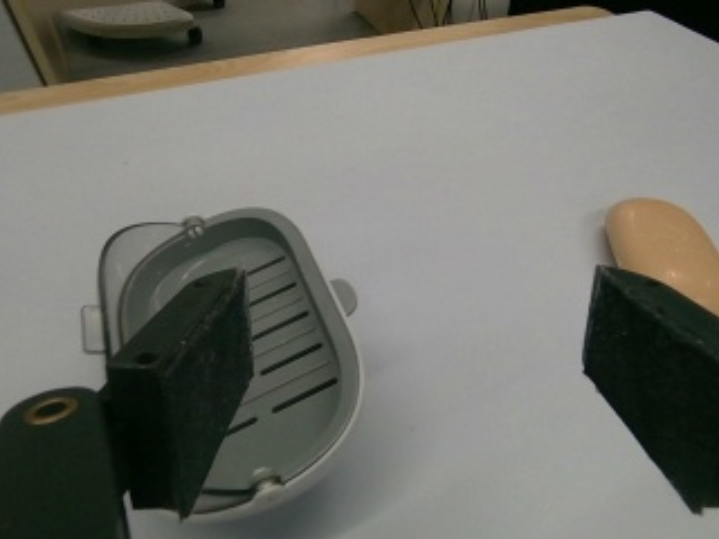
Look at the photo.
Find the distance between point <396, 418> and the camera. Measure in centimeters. It's roughly 21.3 centimeters from the lens.
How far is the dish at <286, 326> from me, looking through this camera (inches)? Depth: 7.7 inches.
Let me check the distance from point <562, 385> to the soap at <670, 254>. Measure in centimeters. Just about 9.6 centimeters.
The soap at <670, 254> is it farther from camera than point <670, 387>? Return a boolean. True
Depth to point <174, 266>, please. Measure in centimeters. Close to 22.3 centimeters.
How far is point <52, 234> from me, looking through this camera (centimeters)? The depth is 27.8 centimeters.
